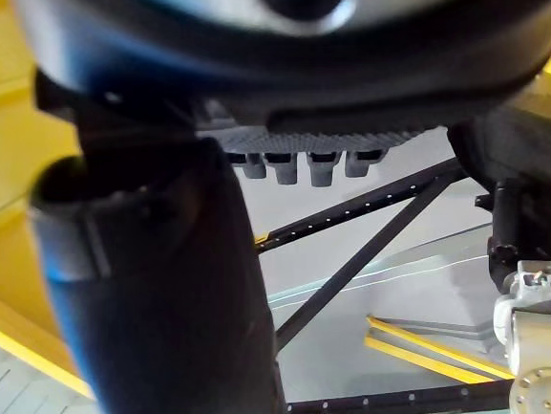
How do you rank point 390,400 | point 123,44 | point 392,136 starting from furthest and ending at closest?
point 390,400 > point 392,136 > point 123,44

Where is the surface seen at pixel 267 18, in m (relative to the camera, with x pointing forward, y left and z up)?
(0.048, 0.001, 0.031)

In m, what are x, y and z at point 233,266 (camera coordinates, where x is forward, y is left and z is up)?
(0.062, 0.009, -0.013)

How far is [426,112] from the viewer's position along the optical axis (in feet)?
0.201

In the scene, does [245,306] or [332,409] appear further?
[332,409]

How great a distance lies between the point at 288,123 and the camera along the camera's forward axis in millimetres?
63

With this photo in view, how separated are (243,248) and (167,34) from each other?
43 mm

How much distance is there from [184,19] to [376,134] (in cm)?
4.8

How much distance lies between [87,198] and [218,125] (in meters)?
0.028

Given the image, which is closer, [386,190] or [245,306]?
[245,306]

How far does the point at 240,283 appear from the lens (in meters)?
0.063

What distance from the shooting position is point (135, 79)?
0.053 m

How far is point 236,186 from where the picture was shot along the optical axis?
0.066 metres

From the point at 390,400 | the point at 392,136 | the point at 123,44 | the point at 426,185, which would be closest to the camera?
the point at 123,44

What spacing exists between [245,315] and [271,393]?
0.087ft

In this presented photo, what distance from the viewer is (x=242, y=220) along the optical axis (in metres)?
0.066

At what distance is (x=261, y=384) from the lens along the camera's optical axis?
6.8cm

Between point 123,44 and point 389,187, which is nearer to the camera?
point 123,44

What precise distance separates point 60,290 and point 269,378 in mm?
50

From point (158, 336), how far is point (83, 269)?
1.7cm

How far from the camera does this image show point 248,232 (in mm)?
69

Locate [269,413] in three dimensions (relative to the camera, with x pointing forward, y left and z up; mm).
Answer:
(73, 1, -53)

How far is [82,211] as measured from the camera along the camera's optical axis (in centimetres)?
4.6
